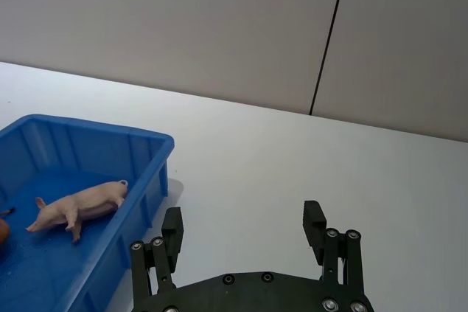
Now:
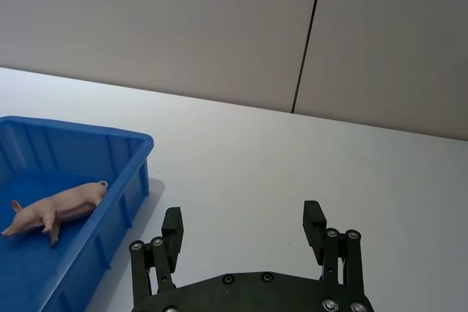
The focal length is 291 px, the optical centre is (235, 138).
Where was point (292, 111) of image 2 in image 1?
[310, 112]
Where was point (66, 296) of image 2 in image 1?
[90, 296]
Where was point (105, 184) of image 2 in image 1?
[125, 183]
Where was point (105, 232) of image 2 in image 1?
[126, 232]
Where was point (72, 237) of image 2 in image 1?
[93, 235]
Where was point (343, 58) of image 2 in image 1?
[365, 60]
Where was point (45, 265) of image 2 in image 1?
[68, 262]
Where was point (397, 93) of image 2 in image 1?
[421, 96]
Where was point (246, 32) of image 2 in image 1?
[266, 33]
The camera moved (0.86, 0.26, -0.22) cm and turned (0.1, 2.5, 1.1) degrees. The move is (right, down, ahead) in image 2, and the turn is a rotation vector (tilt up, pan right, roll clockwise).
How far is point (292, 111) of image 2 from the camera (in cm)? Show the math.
In image 1: (310, 112)
Lens distortion: small
Corrected for the turn = (310, 112) rotated by (-0.1, -2.5, -1.1) degrees = (296, 111)
Parallax in x = 296 - 292 = 4 px, too small to triangulate
Estimated depth ≈ 53.6 cm
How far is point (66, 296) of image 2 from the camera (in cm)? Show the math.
In image 1: (90, 296)
Lens distortion: small
Corrected for the turn = (90, 296) rotated by (-0.1, -2.5, -1.1) degrees = (77, 303)
Parallax in x = 77 - 66 = 11 px
Pixels from centre = 77 - 235 = -158 px
Depth = (focal length × move right - pixels from centre × move ahead) / parallax = (291 × 0.86 - (-158) × (-0.22)) / 11 = (250.26 - 34.76) / 11 = 215.5 / 11 = 19.6 cm
